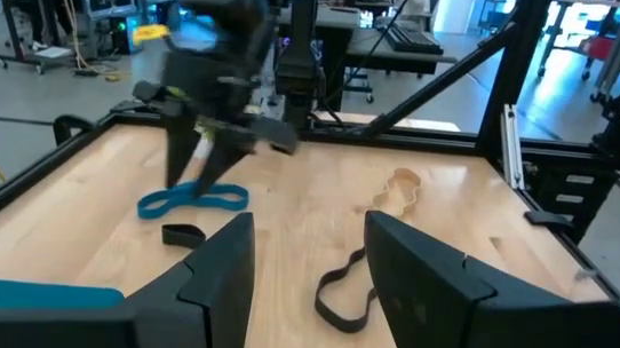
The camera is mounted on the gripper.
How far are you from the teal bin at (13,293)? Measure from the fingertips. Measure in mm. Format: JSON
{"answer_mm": 288}
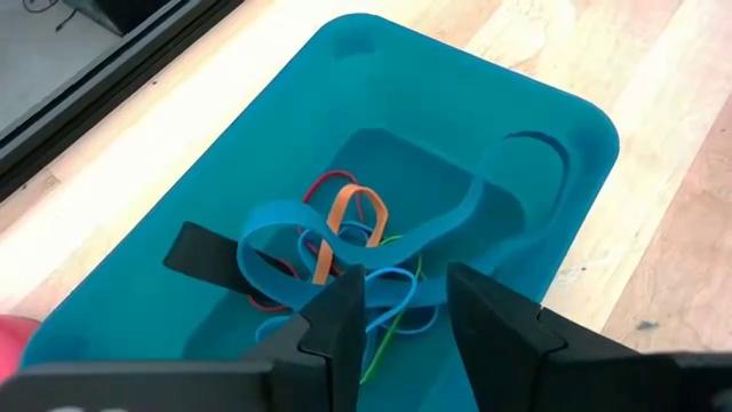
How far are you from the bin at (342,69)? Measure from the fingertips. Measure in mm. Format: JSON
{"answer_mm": 112}
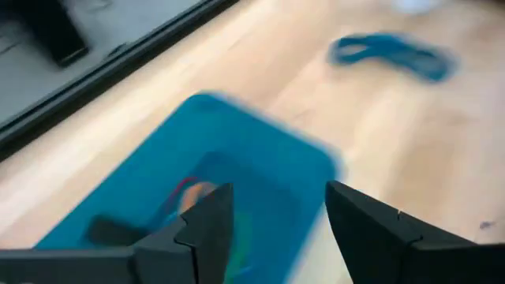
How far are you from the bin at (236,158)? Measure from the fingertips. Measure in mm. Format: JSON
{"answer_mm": 134}
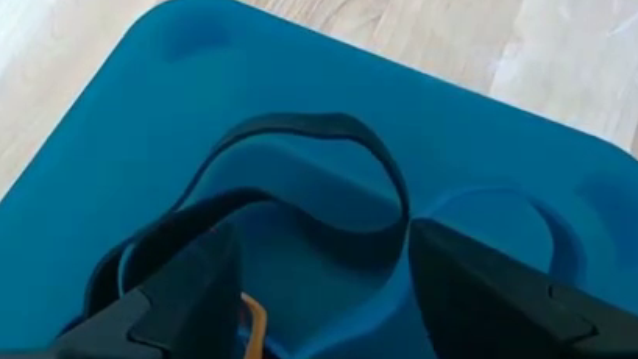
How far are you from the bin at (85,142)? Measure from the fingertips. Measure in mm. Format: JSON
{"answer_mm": 115}
